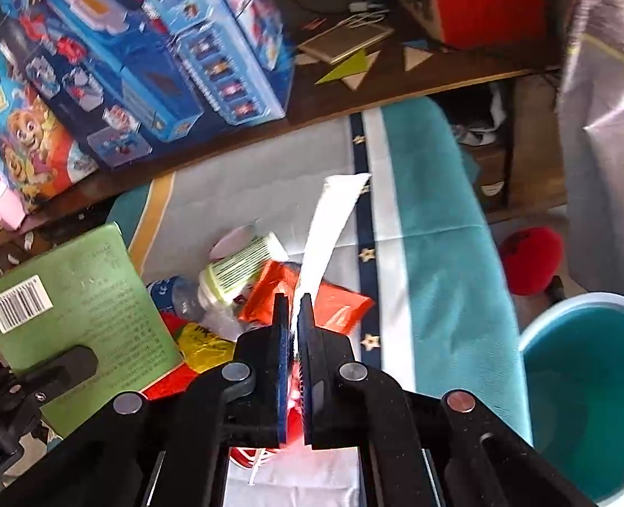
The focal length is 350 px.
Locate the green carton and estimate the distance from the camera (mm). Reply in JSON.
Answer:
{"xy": [72, 300], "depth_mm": 150}

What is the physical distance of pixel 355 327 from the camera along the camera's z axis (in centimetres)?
31.5

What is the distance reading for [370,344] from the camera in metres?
0.302

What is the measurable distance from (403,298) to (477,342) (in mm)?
82

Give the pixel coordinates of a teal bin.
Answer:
[595,390]

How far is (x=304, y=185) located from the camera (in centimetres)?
43.6

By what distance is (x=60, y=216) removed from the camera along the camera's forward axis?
2.137ft

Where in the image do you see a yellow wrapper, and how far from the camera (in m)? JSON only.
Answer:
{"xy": [201, 345], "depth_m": 0.257}

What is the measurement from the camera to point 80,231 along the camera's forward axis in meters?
0.861

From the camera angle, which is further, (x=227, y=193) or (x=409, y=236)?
(x=227, y=193)

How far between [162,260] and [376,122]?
36.1cm

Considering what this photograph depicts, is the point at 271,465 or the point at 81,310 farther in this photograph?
the point at 271,465

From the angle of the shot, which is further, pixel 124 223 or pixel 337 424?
pixel 124 223

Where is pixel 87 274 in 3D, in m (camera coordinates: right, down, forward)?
(-0.119, 0.014, 0.158)

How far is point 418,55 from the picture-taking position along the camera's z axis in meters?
0.468

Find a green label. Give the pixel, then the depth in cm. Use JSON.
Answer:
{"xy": [240, 266], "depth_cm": 33.9}

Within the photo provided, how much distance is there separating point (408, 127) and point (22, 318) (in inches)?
17.84

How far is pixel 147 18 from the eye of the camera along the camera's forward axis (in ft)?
1.109

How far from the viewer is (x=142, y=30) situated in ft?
1.154

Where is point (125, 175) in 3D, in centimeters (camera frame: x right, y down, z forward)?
(-36.9, -14.8, 60.1)

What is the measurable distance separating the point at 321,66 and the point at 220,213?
316 millimetres

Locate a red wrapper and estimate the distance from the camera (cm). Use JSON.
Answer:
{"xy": [342, 306], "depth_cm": 30.9}
